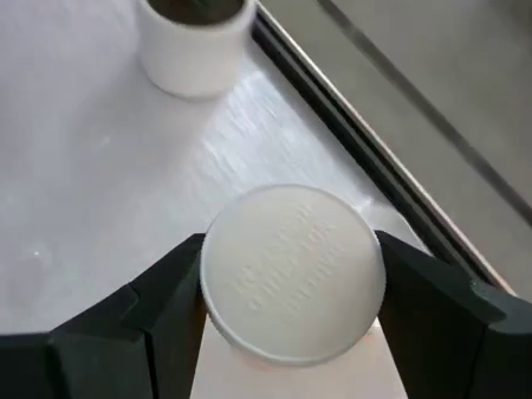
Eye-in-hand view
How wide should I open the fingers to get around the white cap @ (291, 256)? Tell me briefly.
To fit around the white cap @ (291, 256), the fingers should spread 43 millimetres.
